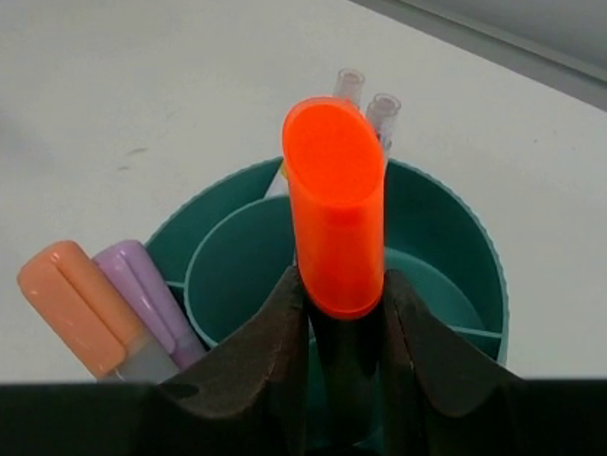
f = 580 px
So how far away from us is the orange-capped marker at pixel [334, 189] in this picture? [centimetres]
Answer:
approximately 8.6 cm
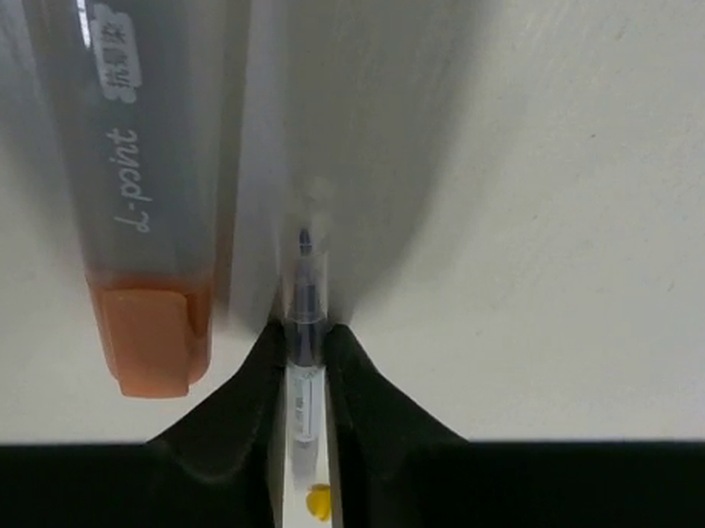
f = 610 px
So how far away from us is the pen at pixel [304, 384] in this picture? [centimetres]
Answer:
approximately 15.5 cm
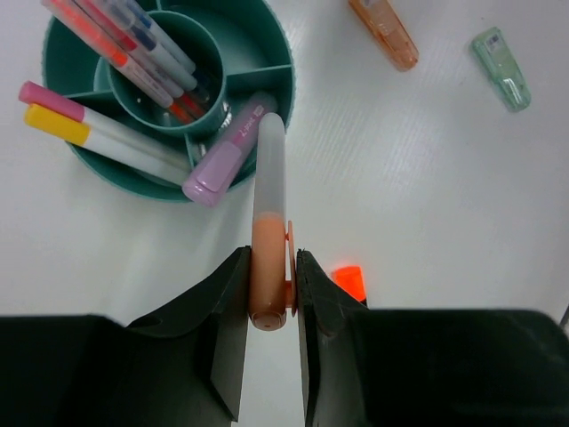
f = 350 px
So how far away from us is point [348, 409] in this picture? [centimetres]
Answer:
approximately 4.8 cm
